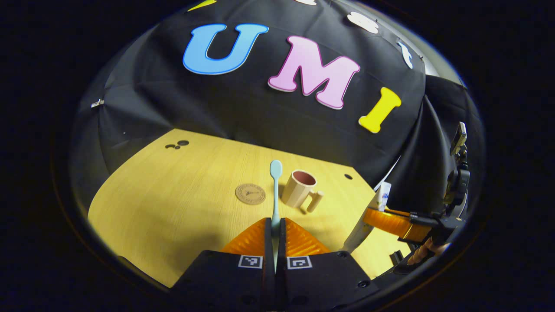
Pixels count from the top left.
I want to know how far point [292, 235] is from the camera. (in m) Answer in JSON.
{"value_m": 0.100}
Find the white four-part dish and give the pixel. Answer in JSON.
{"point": null}
Which one is more in the foreground, the desktop seen at [173, 195] or point [270, 199]? Answer in JSON.
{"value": "desktop seen at [173, 195]"}
What distance separates the round coaster from the camera in m? Answer in JSON.
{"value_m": 0.391}
